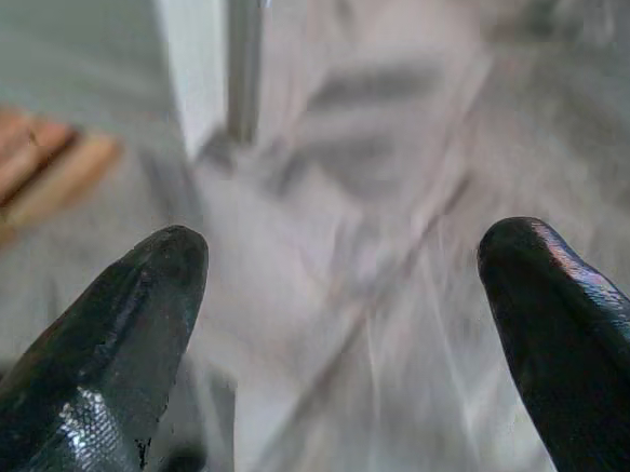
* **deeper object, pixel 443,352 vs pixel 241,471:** pixel 443,352
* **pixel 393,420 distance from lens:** 28.8 inches
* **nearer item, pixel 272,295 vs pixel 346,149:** pixel 272,295
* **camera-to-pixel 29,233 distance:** 29.8 inches
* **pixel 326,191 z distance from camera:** 33.8 inches
